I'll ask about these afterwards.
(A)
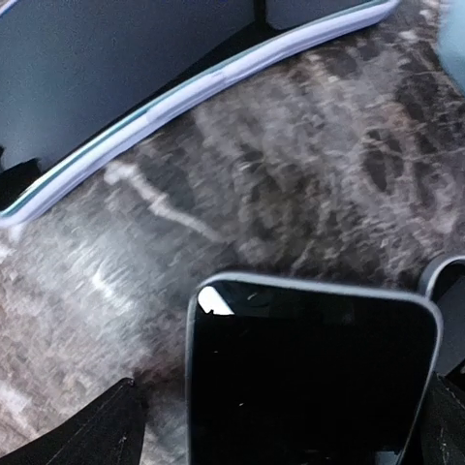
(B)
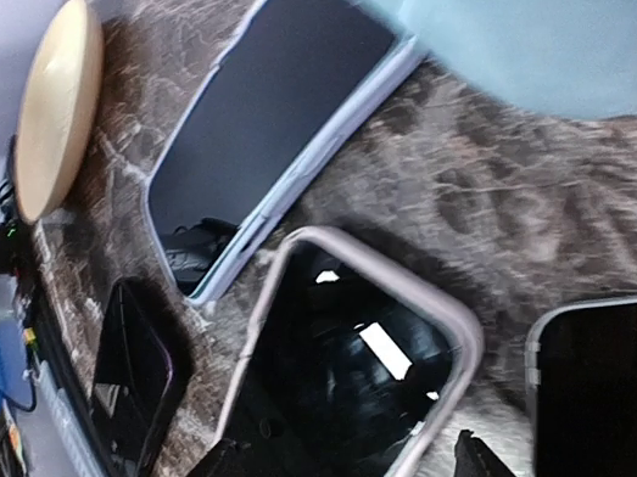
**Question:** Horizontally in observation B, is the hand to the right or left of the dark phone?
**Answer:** right

